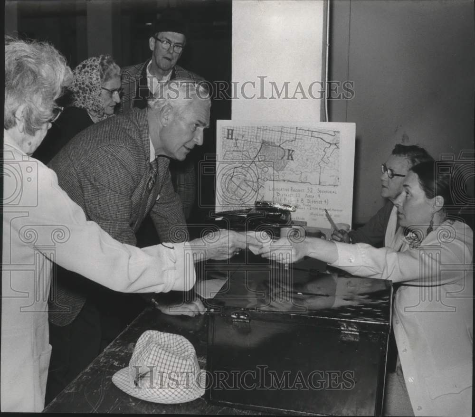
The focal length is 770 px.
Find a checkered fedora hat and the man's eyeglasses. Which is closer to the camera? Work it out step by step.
Checkered fedora hat: pixel (162, 370), depth ≈ 246.9 cm
Man's eyeglasses: pixel (168, 44), depth ≈ 323.8 cm
Comparison: 246.9 < 323.8
Closer to the camera: checkered fedora hat
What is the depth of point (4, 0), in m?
3.071
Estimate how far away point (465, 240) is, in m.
2.872
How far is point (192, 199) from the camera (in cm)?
332.0
